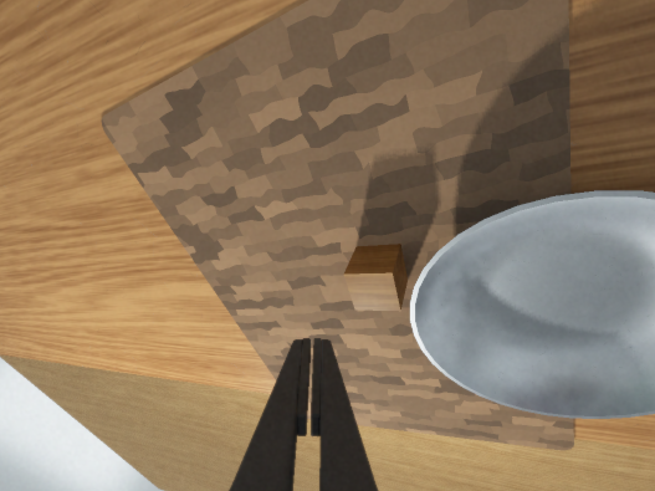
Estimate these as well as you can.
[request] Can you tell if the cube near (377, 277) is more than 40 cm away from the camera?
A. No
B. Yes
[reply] A
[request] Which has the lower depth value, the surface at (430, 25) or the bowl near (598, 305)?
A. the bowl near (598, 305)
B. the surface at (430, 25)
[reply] B
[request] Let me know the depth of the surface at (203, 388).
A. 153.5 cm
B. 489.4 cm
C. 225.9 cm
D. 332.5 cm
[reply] C
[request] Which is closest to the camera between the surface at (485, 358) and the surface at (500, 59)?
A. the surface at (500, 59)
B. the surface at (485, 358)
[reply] A
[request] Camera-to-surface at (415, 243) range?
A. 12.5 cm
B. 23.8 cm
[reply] B
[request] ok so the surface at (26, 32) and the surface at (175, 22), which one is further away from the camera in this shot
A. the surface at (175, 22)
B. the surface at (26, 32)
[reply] B
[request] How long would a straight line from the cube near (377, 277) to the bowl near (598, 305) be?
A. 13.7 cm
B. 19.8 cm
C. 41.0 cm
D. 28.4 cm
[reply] A
